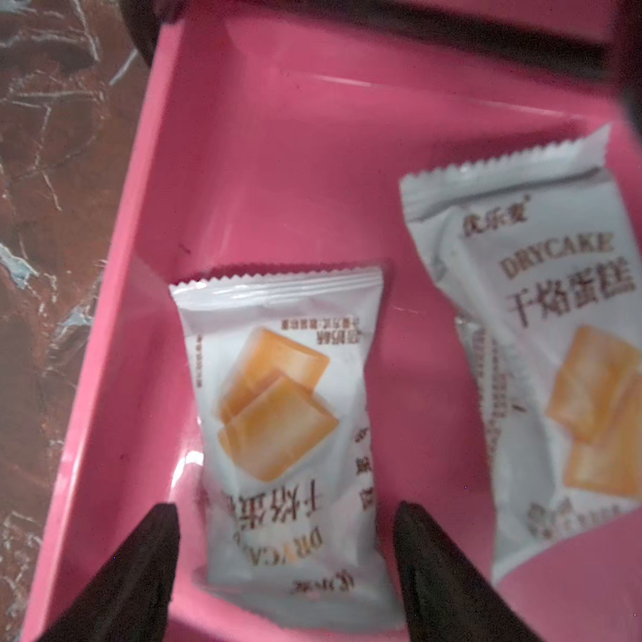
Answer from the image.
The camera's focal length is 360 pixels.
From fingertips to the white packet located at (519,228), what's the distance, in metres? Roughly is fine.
0.09

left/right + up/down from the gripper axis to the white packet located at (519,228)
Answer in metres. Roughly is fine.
right 0.05, then up 0.07

